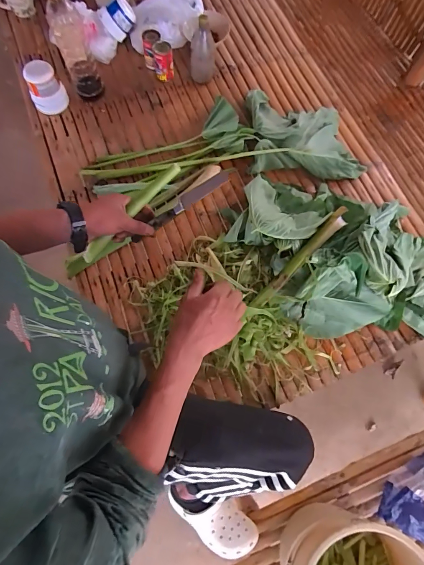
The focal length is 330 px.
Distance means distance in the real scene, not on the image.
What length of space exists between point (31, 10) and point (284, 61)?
803 mm

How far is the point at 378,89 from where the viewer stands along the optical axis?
150.0 centimetres

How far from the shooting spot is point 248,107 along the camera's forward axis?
0.950 metres

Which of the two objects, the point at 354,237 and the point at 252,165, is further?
the point at 252,165

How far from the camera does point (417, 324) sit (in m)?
0.768

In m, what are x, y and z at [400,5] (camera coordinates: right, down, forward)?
(0.912, -1.342, 1.607)

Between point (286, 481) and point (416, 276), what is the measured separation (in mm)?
550

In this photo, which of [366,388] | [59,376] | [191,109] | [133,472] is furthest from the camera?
[366,388]

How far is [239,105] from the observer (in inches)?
38.42

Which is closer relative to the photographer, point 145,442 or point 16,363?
point 16,363

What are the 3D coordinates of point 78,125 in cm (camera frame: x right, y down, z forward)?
(-38.1, -44.9, 94.7)

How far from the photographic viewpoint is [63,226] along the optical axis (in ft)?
1.740

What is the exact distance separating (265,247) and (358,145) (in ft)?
1.442

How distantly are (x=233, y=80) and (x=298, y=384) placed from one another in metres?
0.879

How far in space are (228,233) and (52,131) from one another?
58.6 centimetres

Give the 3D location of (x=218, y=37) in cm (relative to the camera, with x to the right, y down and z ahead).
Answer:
(1.9, -75.8, 102.6)

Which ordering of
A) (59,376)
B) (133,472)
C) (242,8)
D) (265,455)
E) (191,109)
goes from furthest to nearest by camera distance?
1. (242,8)
2. (191,109)
3. (265,455)
4. (133,472)
5. (59,376)

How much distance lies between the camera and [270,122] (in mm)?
936

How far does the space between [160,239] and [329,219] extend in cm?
41.7

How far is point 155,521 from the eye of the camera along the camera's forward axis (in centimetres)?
131.6

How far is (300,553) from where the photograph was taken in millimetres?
756

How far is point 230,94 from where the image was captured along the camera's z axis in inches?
38.77

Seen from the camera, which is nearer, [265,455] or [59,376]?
[59,376]
